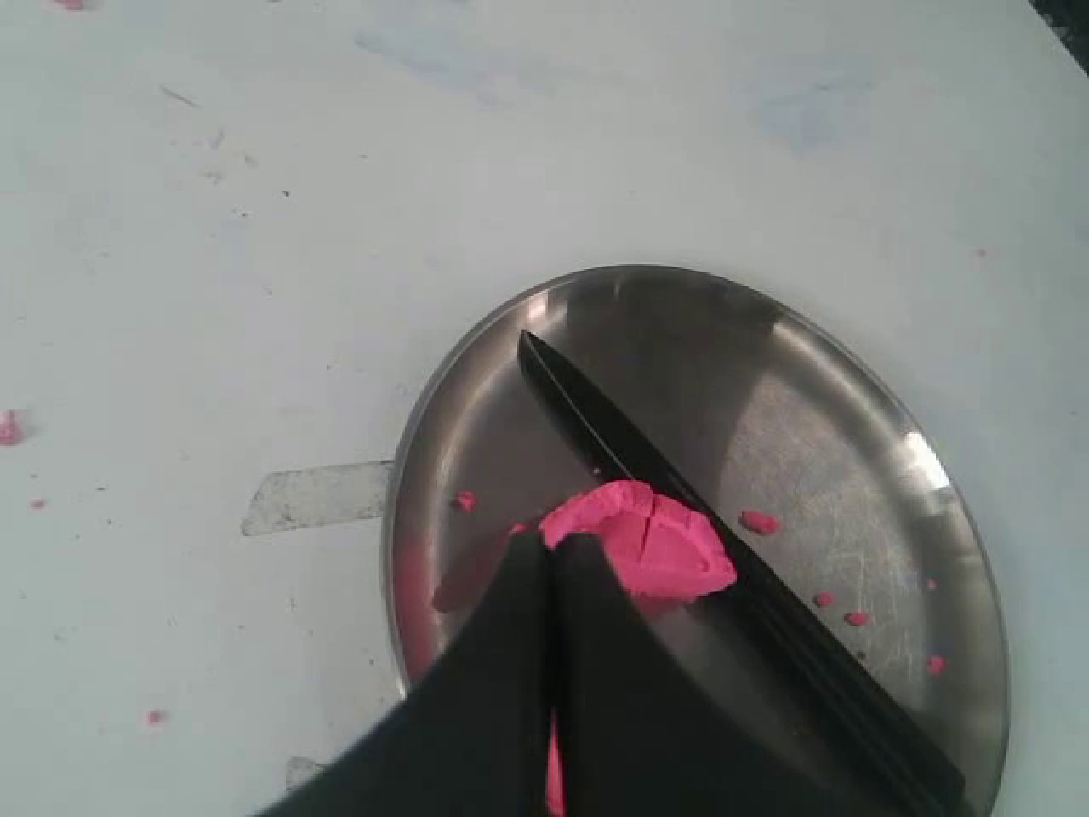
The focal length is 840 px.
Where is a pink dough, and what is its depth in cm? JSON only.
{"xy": [664, 548], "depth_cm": 29.0}
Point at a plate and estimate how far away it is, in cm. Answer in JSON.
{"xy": [766, 412], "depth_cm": 37.1}
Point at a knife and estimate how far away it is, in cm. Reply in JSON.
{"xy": [868, 722], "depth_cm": 30.9}
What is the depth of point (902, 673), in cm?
33.5
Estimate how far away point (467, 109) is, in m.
0.395
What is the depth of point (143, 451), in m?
0.272
